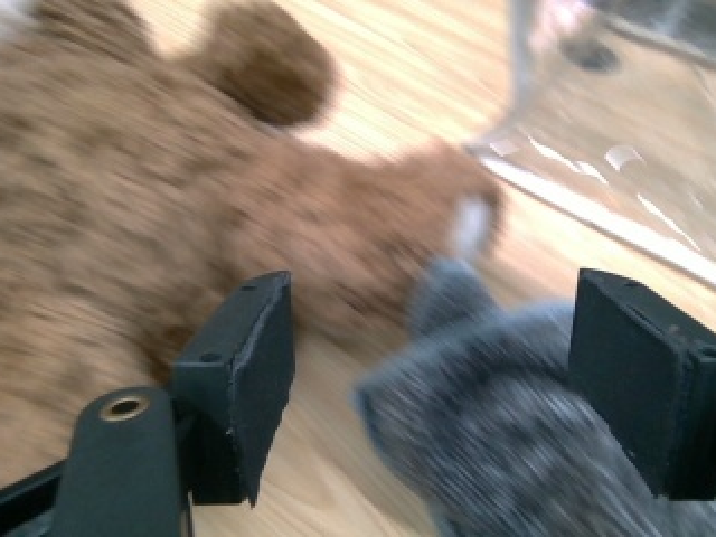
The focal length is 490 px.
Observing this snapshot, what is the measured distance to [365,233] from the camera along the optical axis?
20.6cm

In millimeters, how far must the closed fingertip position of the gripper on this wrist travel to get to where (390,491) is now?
125

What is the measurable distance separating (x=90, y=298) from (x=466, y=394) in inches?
6.42

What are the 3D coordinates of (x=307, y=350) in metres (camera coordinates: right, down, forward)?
(-0.024, 0.040, 0.239)

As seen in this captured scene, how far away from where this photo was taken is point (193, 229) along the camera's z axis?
0.716ft

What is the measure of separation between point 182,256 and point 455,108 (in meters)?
0.231

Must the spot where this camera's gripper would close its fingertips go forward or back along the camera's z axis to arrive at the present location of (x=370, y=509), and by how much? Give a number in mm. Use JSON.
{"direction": "forward", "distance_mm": 86}

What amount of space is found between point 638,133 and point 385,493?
1.011ft

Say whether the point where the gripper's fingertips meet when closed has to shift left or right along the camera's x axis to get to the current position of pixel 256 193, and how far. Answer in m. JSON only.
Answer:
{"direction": "left", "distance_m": 0.061}

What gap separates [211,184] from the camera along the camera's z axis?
0.222 metres

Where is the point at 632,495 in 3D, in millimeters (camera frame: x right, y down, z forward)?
(112, 93, 190)

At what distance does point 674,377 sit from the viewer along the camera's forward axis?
7.0cm

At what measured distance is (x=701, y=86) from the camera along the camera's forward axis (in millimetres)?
379

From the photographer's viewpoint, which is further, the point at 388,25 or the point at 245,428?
the point at 388,25

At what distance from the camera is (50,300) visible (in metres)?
0.206

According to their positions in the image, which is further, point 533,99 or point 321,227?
point 533,99

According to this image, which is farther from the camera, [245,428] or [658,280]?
[658,280]

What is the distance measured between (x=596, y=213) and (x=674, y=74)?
196 millimetres

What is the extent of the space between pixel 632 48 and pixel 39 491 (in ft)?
1.639

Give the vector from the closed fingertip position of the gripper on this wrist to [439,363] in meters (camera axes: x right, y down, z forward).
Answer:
(0.019, 0.035, 0.098)

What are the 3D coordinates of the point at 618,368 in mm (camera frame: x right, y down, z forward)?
(47, 18, 85)

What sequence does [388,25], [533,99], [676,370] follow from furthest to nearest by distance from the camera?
[388,25]
[533,99]
[676,370]

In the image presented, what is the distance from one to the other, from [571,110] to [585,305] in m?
0.307

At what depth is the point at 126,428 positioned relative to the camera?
0.211 ft

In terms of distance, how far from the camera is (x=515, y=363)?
0.694ft

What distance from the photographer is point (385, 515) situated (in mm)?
196

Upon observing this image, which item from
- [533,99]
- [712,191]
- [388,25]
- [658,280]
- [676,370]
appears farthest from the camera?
[388,25]
